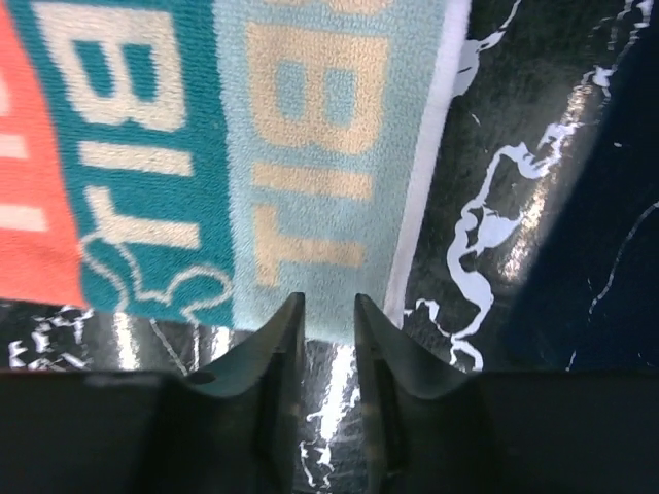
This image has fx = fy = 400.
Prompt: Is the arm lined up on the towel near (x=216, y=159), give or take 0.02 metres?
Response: No.

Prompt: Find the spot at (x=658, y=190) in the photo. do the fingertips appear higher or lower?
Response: Lower.

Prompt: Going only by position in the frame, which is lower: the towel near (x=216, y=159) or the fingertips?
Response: The fingertips.

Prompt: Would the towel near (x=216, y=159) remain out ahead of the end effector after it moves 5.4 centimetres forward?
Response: No.

